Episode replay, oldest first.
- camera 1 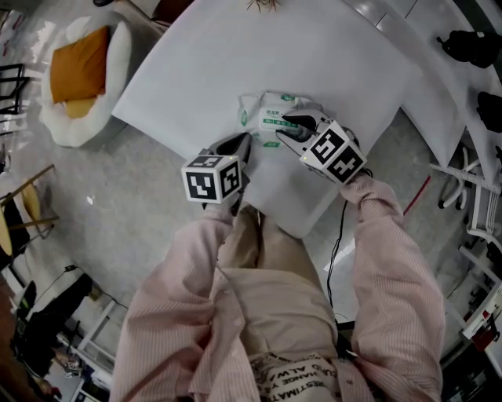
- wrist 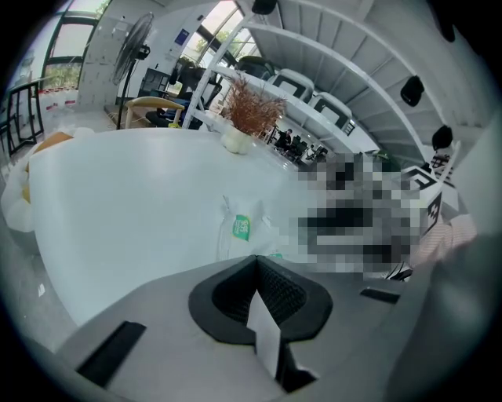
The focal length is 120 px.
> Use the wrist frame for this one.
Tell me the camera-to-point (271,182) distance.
Estimated at 36.3 cm.
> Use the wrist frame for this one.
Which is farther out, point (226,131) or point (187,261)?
It's point (226,131).
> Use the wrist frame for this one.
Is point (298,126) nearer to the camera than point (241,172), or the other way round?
Point (241,172) is nearer.
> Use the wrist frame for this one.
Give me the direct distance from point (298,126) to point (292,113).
34.3 cm or so.
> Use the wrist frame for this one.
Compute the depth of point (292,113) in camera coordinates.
Close to 72.3 cm.
